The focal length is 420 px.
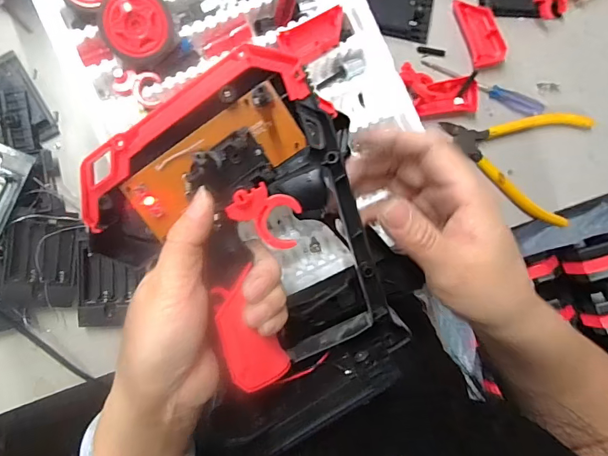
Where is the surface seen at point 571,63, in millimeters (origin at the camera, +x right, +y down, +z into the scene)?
(261, -163, 444)

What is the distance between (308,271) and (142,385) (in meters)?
0.179

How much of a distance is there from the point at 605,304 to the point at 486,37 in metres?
0.411

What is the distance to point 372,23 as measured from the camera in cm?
36.5

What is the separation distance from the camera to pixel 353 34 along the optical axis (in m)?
0.372

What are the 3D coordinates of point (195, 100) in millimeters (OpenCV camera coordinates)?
(-57, -66, 211)

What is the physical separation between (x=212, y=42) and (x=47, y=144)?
17.2 centimetres

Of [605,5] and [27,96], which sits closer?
[27,96]

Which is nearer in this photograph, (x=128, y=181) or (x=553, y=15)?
(x=128, y=181)

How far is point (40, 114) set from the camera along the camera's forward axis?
0.346 metres

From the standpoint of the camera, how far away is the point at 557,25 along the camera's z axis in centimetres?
44.0

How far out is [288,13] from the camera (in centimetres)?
36.9

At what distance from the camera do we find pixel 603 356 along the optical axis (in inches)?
12.47

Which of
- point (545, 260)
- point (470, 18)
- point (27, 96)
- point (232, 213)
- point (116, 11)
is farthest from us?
point (545, 260)

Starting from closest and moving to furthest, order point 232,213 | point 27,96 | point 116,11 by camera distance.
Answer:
point 232,213
point 116,11
point 27,96

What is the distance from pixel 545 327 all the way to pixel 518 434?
90 millimetres

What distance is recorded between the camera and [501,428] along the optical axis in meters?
0.304

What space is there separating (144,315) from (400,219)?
13.8 centimetres

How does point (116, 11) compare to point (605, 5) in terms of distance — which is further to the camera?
point (605, 5)

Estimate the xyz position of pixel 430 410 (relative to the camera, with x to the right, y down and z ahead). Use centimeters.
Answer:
(9.0, 13.4, 31.4)

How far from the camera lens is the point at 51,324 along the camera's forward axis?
1.148ft

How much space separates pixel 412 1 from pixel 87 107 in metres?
0.318

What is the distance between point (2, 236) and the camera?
0.321 m
